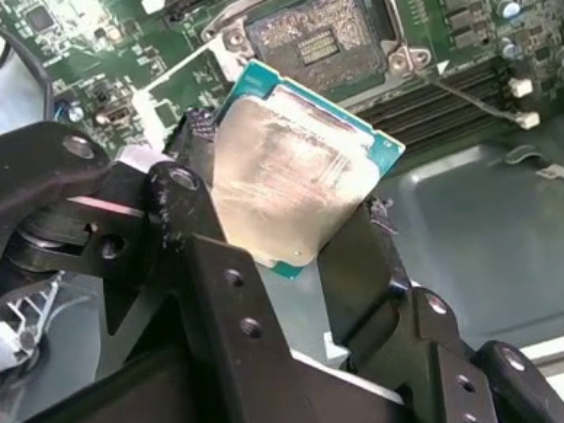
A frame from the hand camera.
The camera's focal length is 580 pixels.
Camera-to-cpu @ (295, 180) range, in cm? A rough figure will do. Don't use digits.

Fifteen centimetres.

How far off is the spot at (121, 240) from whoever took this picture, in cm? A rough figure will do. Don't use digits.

Eleven centimetres.

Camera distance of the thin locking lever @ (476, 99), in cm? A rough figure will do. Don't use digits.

Thirty-two centimetres.

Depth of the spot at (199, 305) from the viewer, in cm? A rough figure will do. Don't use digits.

Eight centimetres.

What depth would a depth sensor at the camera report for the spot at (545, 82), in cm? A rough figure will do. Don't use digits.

Thirty-two centimetres.

